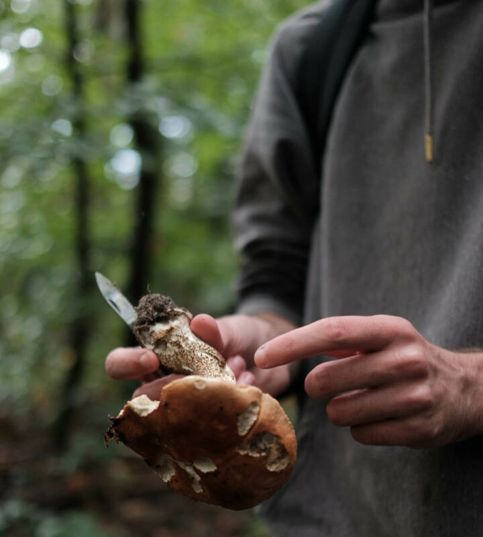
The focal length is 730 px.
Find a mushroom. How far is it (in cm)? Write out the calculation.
Location: (204, 419)
Edge pixels: (137, 309), (260, 500)
Apparent span = √((260 - 137)² + (500 - 309)²) = 227 px
Physical span ≈ 12.4 cm
Distance from the camera = focal length × physical span / apparent span = 730 × 12.4 / 227 = 39.9 cm
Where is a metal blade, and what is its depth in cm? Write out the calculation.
Location: (117, 300)
Edge pixels: (95, 273), (134, 323)
Apparent span = √((134 - 95)² + (323 - 273)²) = 63 px
Physical span ≈ 4.2 cm
Distance from the camera = focal length × physical span / apparent span = 730 × 4.2 / 63 = 48.7 cm
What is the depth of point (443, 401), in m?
0.394
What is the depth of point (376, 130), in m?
0.570
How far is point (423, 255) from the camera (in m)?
0.509
